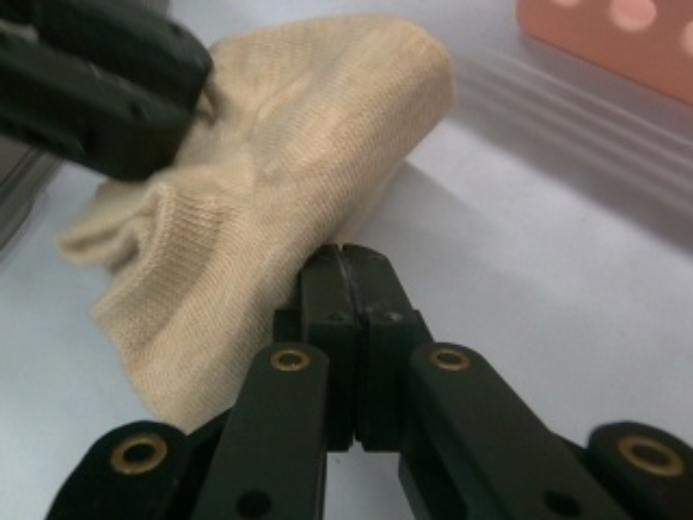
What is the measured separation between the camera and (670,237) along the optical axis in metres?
0.11

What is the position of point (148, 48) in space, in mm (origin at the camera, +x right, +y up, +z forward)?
(-39, 42, 90)

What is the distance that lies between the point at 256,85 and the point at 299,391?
6.5cm

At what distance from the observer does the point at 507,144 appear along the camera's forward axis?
12.5cm

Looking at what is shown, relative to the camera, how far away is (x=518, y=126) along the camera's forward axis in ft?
0.41

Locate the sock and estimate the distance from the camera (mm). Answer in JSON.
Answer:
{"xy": [278, 196], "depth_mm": 82}

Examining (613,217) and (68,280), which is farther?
(68,280)

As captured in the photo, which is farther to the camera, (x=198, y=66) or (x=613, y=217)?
(x=613, y=217)

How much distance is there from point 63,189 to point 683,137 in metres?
0.18

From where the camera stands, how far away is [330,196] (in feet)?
0.27

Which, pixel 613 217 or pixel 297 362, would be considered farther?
pixel 613 217

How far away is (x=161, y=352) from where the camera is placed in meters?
0.08

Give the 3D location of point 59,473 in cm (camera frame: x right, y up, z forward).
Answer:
(-8.3, -6.2, 12.9)

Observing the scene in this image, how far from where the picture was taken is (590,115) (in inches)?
4.80

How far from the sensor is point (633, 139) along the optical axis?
0.387ft

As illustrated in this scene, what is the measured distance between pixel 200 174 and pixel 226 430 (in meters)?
0.05

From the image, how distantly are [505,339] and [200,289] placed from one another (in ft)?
0.23

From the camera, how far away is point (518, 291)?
0.11 metres
